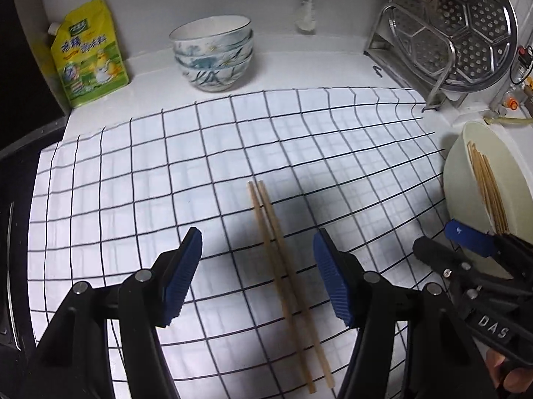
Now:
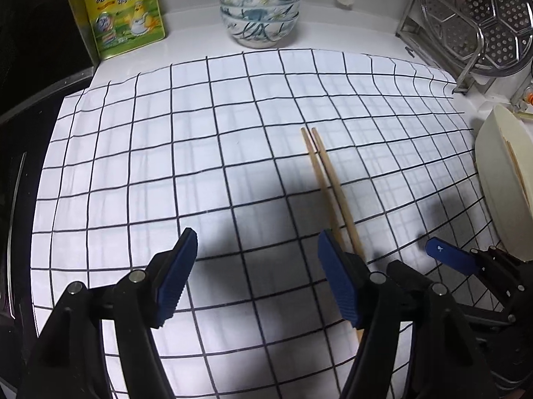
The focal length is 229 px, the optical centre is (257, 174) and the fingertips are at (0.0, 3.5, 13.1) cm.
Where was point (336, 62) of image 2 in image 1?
[290, 102]
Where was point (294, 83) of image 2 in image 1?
[245, 131]
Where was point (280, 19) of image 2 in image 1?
[230, 63]
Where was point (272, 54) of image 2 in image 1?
[224, 102]
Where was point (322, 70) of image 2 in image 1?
[275, 113]
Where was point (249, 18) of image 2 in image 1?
[199, 66]
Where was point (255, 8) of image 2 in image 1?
[204, 57]
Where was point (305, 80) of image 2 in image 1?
[256, 127]
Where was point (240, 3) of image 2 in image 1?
[189, 52]
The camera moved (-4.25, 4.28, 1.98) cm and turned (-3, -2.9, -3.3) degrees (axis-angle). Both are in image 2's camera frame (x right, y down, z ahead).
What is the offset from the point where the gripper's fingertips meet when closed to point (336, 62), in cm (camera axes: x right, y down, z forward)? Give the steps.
Match in image 1: (290, 102)
Lens distortion: too large to triangulate
Estimated depth ≈ 27.5 cm
Right of the camera ≈ 10.8 cm
Down from the camera ≈ -15.4 cm
Offset = (right, down, depth) - fingertips = (10.8, -15.4, 27.5) - (0.0, 3.5, 13.1) = (10.8, -18.9, 14.4) cm
Would closing now pinch that exact spot? no
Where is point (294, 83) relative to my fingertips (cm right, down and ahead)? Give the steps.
Match in image 1: (245, 131)
Lens distortion: too large to triangulate
Estimated depth ≈ 26.4 cm
Right of the camera ≈ 4.6 cm
Down from the camera ≈ -11.2 cm
Offset = (right, down, depth) - fingertips = (4.6, -11.2, 26.4) - (0.0, 3.5, 13.1) = (4.6, -14.7, 13.3) cm
Would closing now pinch that exact spot? no
